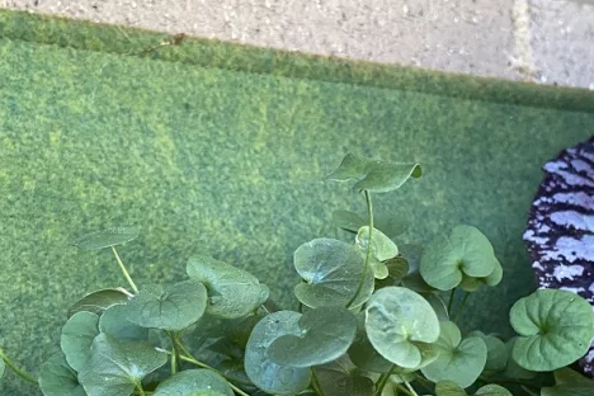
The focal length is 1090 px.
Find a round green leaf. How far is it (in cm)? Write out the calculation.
Pixel: (375, 174)
Opposite edges: (329, 174), (422, 175)
Size in the image = sqrt((422 - 329)^2 + (175 - 174)^2) = 93 px
Physical size ≈ 2.3 cm
Distance from the camera = focal length * physical size / size in the image = 1090 * 2.3 / 93 = 27.0 cm
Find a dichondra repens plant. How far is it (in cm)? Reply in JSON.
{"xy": [356, 371], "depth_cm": 27.4}
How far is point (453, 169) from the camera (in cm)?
40.3
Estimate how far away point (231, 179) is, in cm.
37.1
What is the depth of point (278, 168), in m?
0.378
